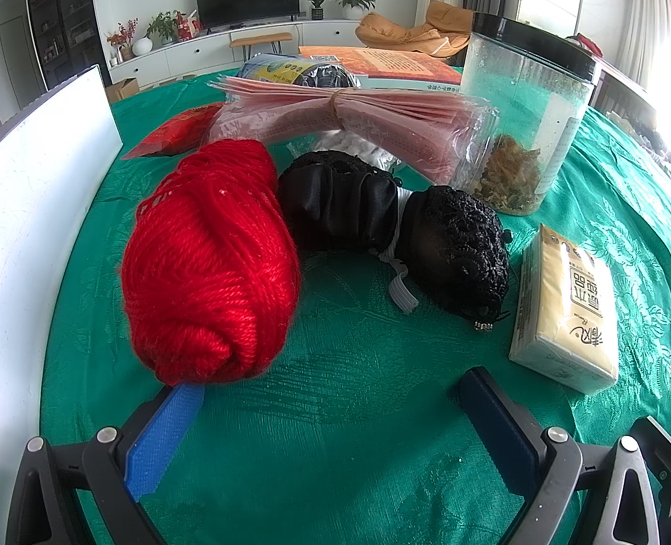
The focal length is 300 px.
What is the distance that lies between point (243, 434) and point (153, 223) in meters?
0.08

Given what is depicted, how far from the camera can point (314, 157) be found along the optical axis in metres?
0.14

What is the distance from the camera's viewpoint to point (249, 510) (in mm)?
80

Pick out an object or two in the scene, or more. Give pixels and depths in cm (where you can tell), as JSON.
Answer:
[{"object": "green-clothed counter", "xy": [326, 460], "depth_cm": 9.4}, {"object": "white board", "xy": [7, 239]}, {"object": "clear jar", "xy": [522, 117]}]

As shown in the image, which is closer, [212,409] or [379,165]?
[212,409]

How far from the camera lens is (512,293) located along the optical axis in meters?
0.14

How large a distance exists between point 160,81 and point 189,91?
2593 millimetres

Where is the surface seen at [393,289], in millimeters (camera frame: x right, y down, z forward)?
(26, 8, 134)

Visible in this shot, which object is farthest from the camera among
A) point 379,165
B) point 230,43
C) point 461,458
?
point 230,43

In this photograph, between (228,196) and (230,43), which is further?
(230,43)

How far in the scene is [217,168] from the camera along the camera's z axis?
0.366ft

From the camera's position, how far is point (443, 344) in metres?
0.12

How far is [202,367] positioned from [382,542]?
87mm

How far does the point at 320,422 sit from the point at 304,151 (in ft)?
0.52

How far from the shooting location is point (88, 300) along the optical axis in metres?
0.13

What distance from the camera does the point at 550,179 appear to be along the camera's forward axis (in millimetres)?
156

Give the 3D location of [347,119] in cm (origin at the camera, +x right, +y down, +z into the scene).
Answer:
(0.7, -8.5, 15.2)

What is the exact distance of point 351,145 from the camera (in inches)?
6.78
